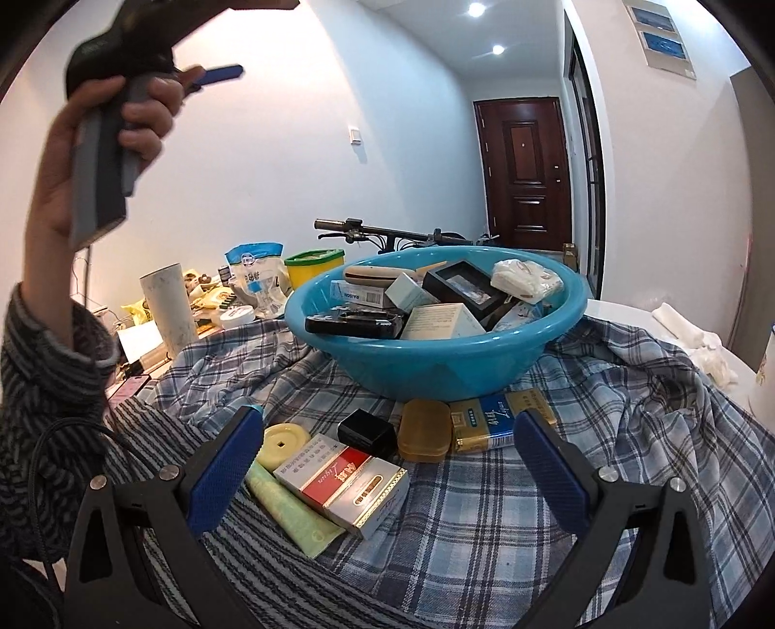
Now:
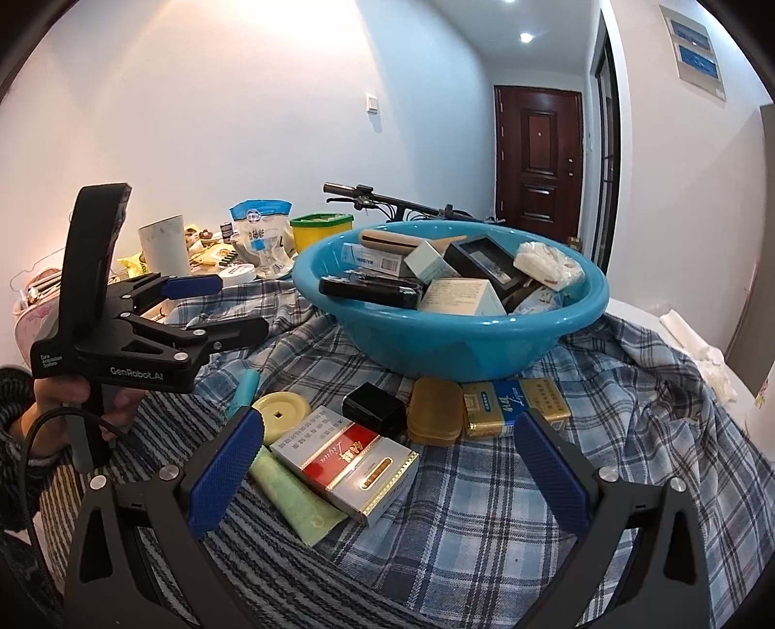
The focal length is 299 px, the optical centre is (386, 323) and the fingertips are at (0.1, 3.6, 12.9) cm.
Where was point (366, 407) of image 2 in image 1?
[358, 431]
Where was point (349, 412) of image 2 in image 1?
[344, 437]
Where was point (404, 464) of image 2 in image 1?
[393, 480]
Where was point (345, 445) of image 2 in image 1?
[340, 467]
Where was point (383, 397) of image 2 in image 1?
[374, 422]
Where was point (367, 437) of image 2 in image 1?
[360, 458]
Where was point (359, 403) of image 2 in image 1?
[352, 428]
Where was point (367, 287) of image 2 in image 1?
[347, 323]
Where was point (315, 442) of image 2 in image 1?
[313, 466]
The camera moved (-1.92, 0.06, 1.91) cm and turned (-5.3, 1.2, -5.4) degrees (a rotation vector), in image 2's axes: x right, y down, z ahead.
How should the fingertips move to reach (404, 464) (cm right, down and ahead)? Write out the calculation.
In image 1: (393, 480)
Lens distortion: too large to triangulate
Depth by eye ≈ 17.0 cm
Right of the camera ≈ 1.1 cm
Down from the camera ≈ 8.7 cm
From the fingertips = (right, down, depth) - fingertips = (1.1, 8.7, 17.0) - (0.1, 3.6, 12.9) = (1.0, 5.1, 4.1) cm
Between the fingers? no
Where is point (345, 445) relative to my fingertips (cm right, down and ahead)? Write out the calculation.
In image 1: (340, 467)
Lens distortion: too large to triangulate
Depth by eye ≈ 18.6 cm
Right of the camera ≈ -2.7 cm
Down from the camera ≈ 8.1 cm
From the fingertips = (right, down, depth) - fingertips = (-2.7, 8.1, 18.6) - (0.1, 3.6, 12.9) = (-2.8, 4.5, 5.7) cm
Between the fingers? no
